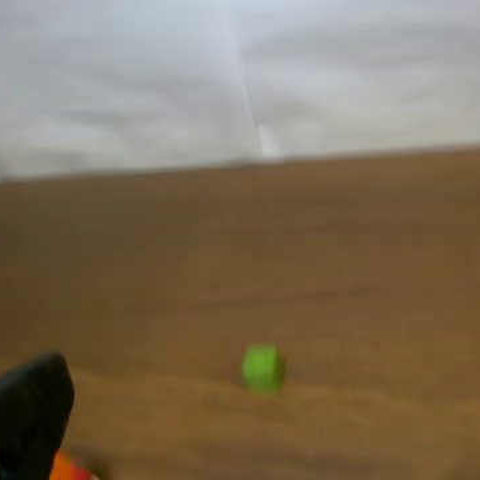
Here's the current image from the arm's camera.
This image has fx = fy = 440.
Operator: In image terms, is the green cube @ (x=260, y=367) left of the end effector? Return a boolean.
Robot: true
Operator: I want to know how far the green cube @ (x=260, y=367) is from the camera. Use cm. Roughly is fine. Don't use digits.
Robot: thirty-six centimetres
